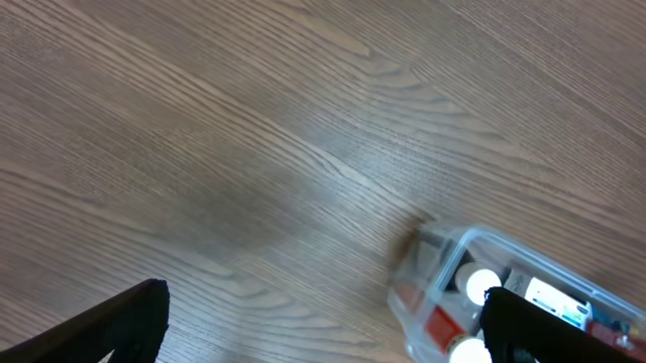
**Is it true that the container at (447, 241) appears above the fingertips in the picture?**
Yes.

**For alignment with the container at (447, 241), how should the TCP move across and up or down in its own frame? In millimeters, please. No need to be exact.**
You'd move 142 millimeters to the right and 154 millimeters down.

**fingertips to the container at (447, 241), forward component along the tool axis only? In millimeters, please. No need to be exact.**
About 238 millimeters along the axis.

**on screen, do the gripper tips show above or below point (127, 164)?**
The gripper tips appear below point (127, 164) in the photo.

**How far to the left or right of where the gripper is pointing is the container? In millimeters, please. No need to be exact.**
142 millimeters to the right or so.

